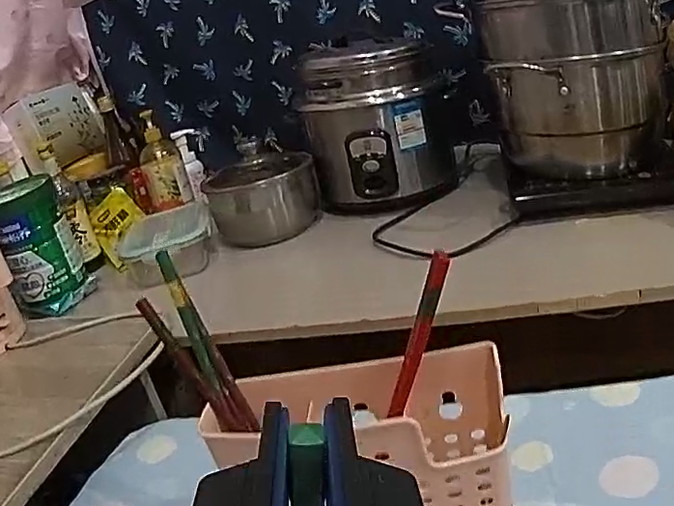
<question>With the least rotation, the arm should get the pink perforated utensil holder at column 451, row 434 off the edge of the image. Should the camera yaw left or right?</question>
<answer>Left</answer>
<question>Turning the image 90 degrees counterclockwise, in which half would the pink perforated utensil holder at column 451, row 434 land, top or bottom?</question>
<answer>Top</answer>
